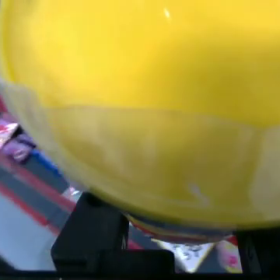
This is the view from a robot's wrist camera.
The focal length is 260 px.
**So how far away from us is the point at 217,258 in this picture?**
62.9 cm

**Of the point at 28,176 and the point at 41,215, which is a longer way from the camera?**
the point at 41,215

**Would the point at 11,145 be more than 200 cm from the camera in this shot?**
no

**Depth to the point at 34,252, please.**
116.4 cm

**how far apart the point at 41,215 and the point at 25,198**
12.4 cm

